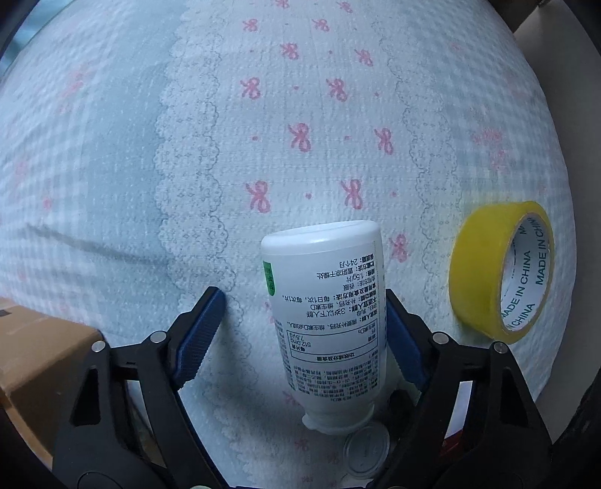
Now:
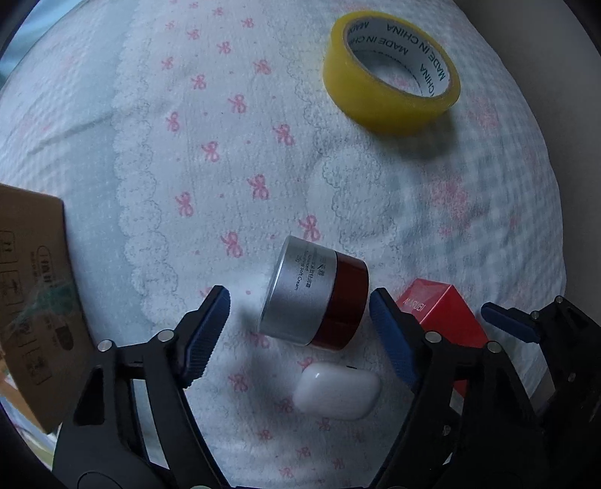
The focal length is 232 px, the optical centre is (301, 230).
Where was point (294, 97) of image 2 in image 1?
[423, 302]
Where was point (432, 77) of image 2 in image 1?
[531, 273]
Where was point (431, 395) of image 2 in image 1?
on the gripper
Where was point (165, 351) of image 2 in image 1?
on the gripper
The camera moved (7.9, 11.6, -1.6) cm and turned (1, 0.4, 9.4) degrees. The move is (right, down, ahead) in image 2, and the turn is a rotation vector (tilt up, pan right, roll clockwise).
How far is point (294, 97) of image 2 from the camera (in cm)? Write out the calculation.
Same point in image 1: (423, 302)
Lens distortion: too large to triangulate
Depth by eye ≈ 13.0 cm
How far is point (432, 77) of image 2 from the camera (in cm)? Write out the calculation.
Same point in image 1: (531, 273)
Lens distortion: too large to triangulate
Depth by eye ≈ 12.0 cm
